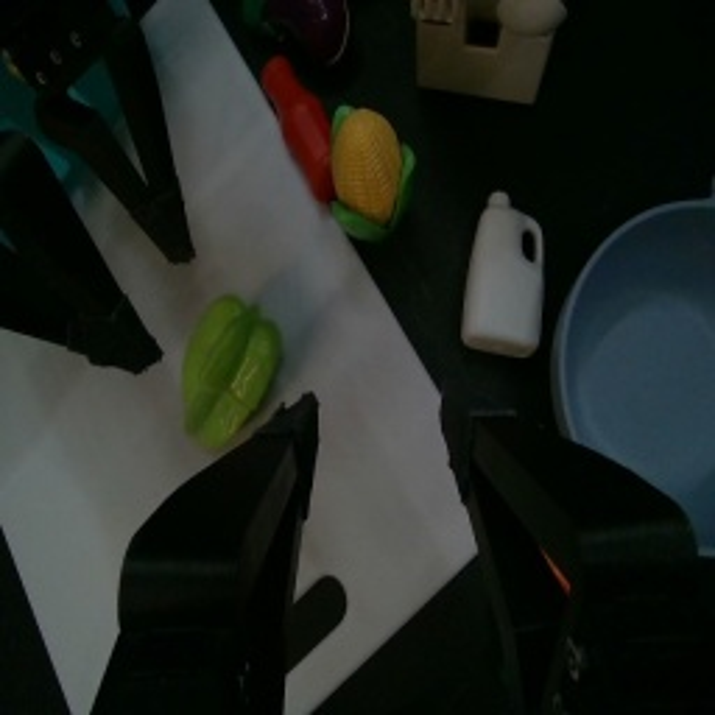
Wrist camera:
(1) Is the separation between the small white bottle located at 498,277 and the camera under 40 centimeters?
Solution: yes
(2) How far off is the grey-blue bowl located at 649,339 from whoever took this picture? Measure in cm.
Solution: 23.3 centimeters
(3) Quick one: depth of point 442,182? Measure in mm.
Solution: 264 millimeters
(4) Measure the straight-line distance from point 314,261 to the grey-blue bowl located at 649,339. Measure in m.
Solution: 0.191 meters
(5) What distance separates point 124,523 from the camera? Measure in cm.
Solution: 27.0 centimeters
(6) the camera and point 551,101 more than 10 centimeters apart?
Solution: yes
